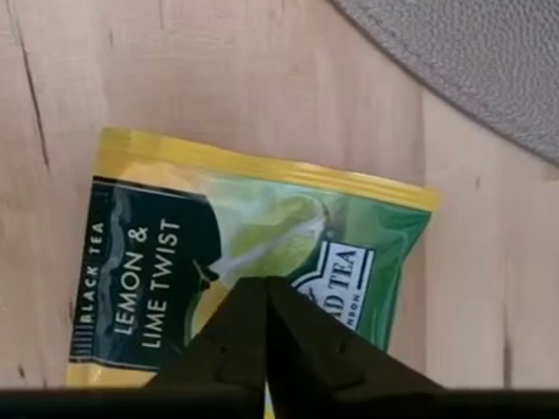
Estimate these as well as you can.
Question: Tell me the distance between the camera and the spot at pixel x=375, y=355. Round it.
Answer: around 7 cm

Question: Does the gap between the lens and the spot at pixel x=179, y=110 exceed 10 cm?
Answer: no

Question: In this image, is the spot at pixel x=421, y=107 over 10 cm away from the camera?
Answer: no

